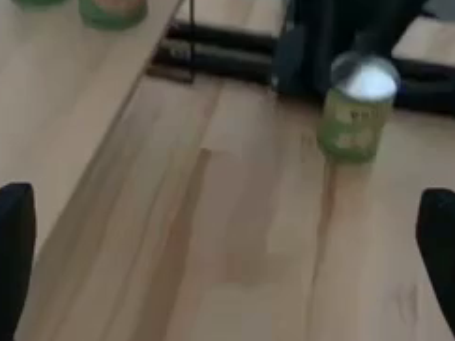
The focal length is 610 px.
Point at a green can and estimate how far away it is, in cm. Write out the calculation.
Position in the image: (358, 103)
Edge pixels: (324, 101), (388, 115)
Span in the image = √((388 - 324)² + (115 - 101)²) = 66 px
Real span ≈ 6.3 cm
Distance = focal length × real span / span in the image = 610 × 6.3 / 66 = 58.2 cm
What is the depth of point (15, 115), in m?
0.498
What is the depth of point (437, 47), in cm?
77.2
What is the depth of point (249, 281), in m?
0.551
